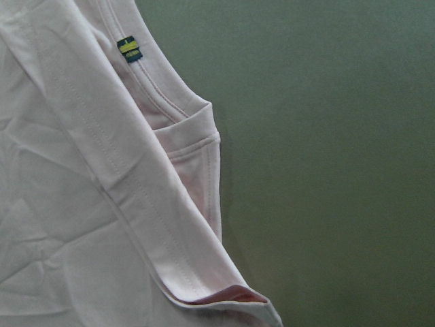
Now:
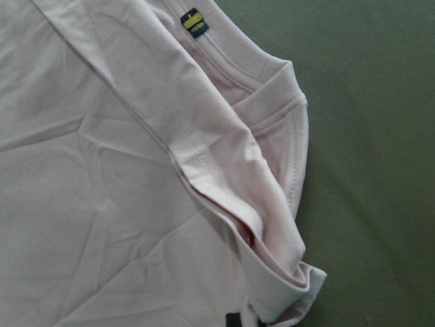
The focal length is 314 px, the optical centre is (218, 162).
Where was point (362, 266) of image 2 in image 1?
out of view
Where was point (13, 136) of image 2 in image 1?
out of view
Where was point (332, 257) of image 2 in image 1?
out of view
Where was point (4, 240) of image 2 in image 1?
out of view
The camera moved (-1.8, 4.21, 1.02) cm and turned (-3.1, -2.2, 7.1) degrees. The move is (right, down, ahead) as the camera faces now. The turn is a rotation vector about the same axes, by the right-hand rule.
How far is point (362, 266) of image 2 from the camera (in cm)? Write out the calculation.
Match in image 1: out of view, so can't triangulate
Estimated depth: about 18.8 cm
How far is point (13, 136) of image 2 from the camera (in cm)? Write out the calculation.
Match in image 1: out of view, so can't triangulate
Estimated depth: about 20.2 cm
